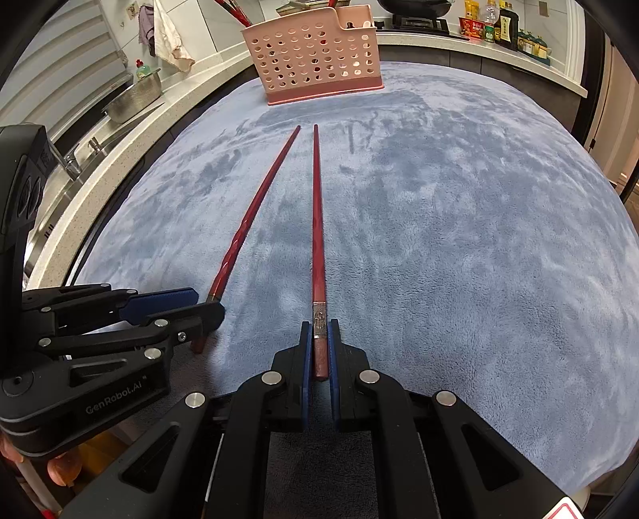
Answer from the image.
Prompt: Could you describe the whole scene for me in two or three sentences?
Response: Black gripper jaws reach over a table covered in soft, mottled blue-grey fabric, where two slender red sticks lie near a pink perforated basket. Behind the table is a kitchen with a curved countertop, a sink on the left, and a dark pan and bottles at the back.

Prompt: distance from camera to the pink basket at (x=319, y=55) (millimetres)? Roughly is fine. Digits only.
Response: 251

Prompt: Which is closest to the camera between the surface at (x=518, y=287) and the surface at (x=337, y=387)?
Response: surface at (x=337, y=387)

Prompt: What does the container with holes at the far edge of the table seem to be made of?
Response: It seems to be made of plastic.

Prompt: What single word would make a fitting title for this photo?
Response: Kitchen

